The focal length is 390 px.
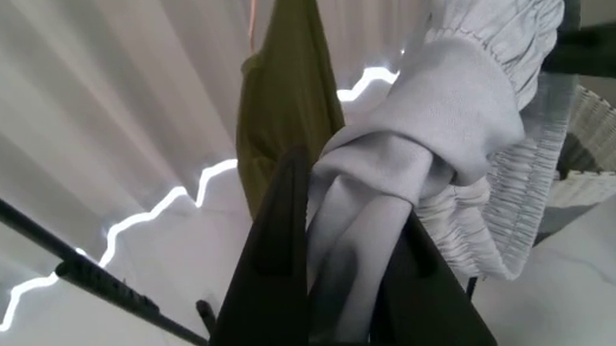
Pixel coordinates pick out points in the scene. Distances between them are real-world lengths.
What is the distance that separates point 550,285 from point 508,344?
23.1cm

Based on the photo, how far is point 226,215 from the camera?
1476mm

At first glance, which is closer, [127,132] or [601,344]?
[601,344]

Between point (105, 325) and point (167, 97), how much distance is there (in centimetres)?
80.6

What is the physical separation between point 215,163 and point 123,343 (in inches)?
28.56

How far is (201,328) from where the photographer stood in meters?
1.228

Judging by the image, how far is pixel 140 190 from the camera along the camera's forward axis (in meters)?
1.455

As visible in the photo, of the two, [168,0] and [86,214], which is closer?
[168,0]

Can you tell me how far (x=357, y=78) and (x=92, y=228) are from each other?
1272 millimetres

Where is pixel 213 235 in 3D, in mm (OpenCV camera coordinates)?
(-354, 234, 1432)

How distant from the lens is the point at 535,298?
1.155 m

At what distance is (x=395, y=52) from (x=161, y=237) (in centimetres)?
129.7

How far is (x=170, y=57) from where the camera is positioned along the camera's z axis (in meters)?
1.161

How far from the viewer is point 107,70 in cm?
107.4

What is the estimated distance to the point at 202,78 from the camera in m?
1.278

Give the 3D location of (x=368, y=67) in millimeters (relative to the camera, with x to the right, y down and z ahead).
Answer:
(275, -483, 1768)

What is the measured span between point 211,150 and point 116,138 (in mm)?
372

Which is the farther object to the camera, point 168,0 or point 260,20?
point 260,20

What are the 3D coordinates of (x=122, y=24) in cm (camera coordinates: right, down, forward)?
(-50.4, -40.5, 101.7)

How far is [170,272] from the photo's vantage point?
4.490ft

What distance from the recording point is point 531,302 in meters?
1.147
